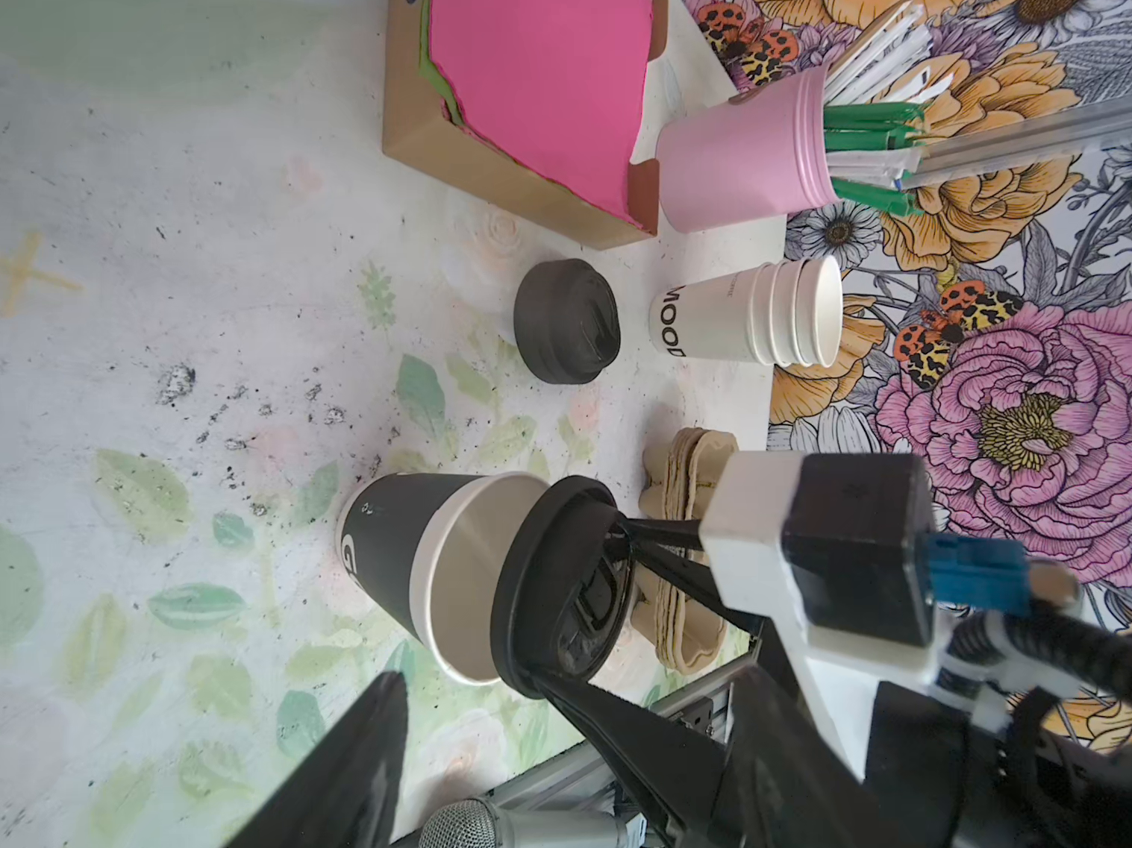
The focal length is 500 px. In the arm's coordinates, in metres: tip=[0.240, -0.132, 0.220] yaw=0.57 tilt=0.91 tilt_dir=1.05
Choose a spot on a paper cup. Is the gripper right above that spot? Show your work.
Paper cup: at (409, 558)
Where the gripper would land: (232, 501)
Error right in the image ≈ 0.040 m
Error up in the image ≈ -0.016 m
Image right, in the arm's axes = (cos(yaw), sin(yaw)) = (cos(0.57), sin(0.57)) = (0.842, 0.540)
Image up, in the arm's axes = (-sin(yaw), cos(yaw)) = (-0.540, 0.842)
Move = error right * image right + error up * image up = 0.040 * (0.842, 0.540) + (-0.016) * (-0.540, 0.842) = (0.042, 0.008) m
Goal = tip + move = (0.240, -0.132) + (0.042, 0.008) = (0.282, -0.124) m
Distance to move = sqrt(0.042^2 + 0.008^2) = 0.043 m
Lined up (within 0.02 m)? 0.043 >= 0.02, so no
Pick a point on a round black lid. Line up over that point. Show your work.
Round black lid: at (564, 582)
Where the gripper would land: (232, 501)
Error right in the image ≈ 0.070 m
Error up in the image ≈ -0.019 m
Image right, in the arm's axes = (cos(yaw), sin(yaw)) = (cos(0.57), sin(0.57)) = (0.842, 0.540)
Image up, in the arm's axes = (-sin(yaw), cos(yaw)) = (-0.540, 0.842)
Move = error right * image right + error up * image up = 0.070 * (0.842, 0.540) + (-0.019) * (-0.540, 0.842) = (0.069, 0.022) m
Goal = tip + move = (0.240, -0.132) + (0.069, 0.022) = (0.309, -0.110) m
Distance to move = sqrt(0.069^2 + 0.022^2) = 0.072 m
Lined up before the move (within 0.02 m)? 0.072 >= 0.02, so no
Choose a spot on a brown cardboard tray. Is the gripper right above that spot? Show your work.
Brown cardboard tray: at (495, 179)
Where the gripper would land: (232, 501)
Error right in the image ≈ 0.144 m
Error up in the image ≈ 0.167 m
Image right, in the arm's axes = (cos(yaw), sin(yaw)) = (cos(0.57), sin(0.57)) = (0.842, 0.540)
Image up, in the arm's axes = (-sin(yaw), cos(yaw)) = (-0.540, 0.842)
Move = error right * image right + error up * image up = 0.144 * (0.842, 0.540) + 0.167 * (-0.540, 0.842) = (0.031, 0.218) m
Goal = tip + move = (0.240, -0.132) + (0.031, 0.218) = (0.271, 0.086) m
Distance to move = sqrt(0.031^2 + 0.218^2) = 0.220 m
Lined up (within 0.02 m)? 0.220 >= 0.02, so no
